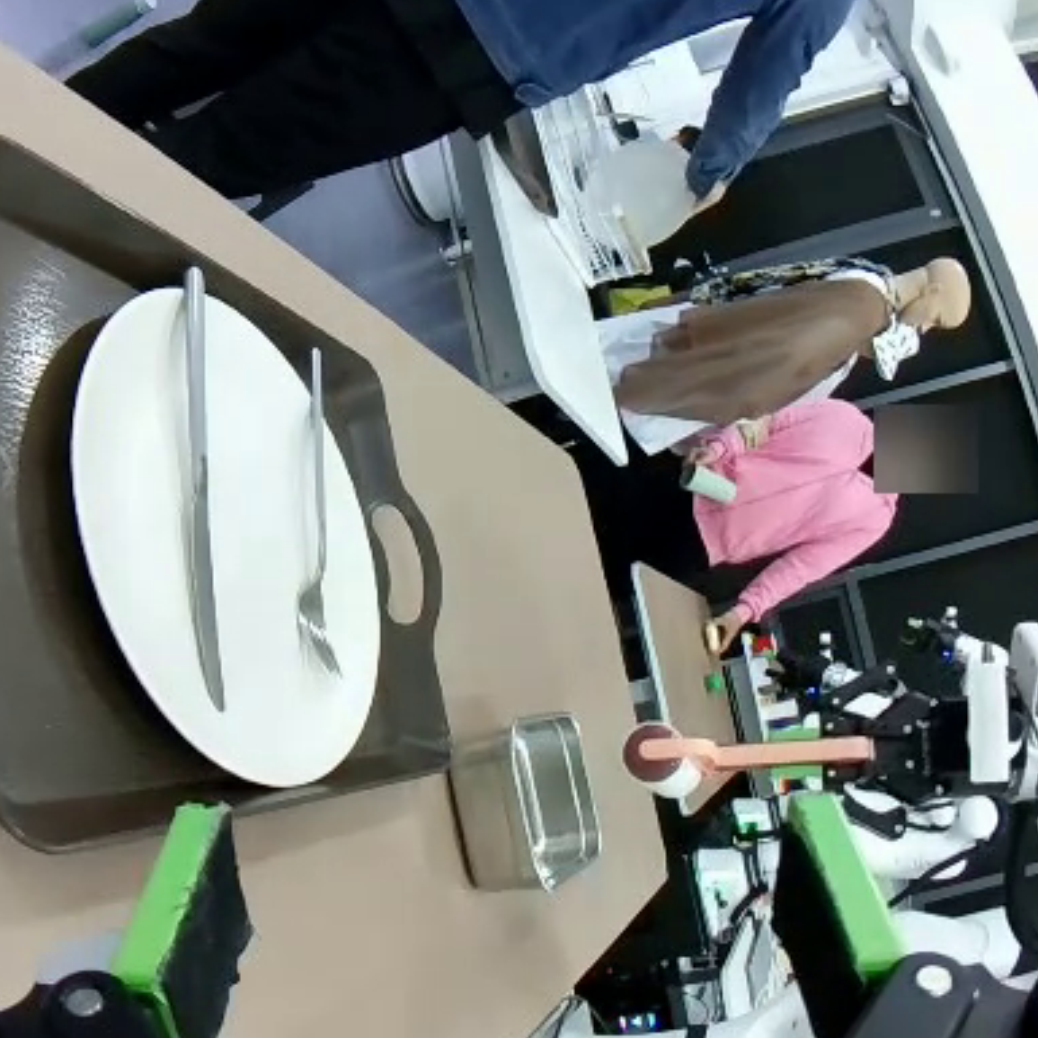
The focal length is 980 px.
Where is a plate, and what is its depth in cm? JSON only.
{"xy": [227, 540], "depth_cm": 47.5}
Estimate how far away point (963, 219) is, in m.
4.100
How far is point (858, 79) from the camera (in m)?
4.086
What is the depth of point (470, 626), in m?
0.799
